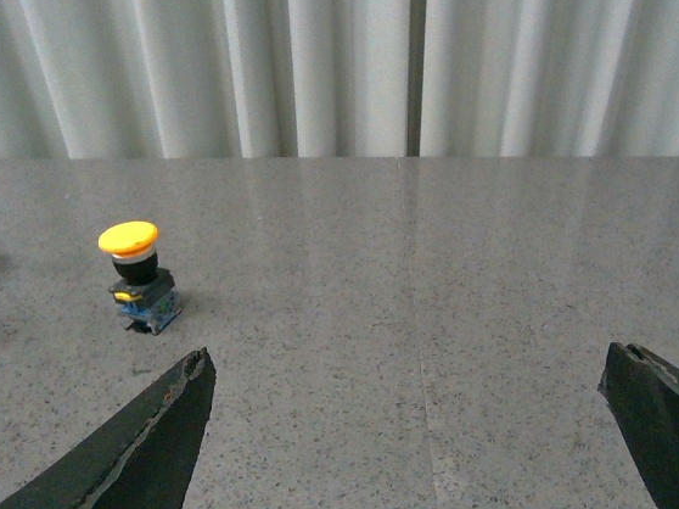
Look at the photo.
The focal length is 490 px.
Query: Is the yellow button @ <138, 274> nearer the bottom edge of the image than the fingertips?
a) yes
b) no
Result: b
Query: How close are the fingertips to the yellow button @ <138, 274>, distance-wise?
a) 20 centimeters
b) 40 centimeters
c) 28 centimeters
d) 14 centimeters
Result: c
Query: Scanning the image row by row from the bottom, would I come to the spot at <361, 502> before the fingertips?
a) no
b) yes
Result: b
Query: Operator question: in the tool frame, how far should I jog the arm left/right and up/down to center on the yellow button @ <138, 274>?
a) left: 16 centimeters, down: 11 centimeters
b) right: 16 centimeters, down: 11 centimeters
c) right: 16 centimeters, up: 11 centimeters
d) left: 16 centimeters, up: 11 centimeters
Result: a
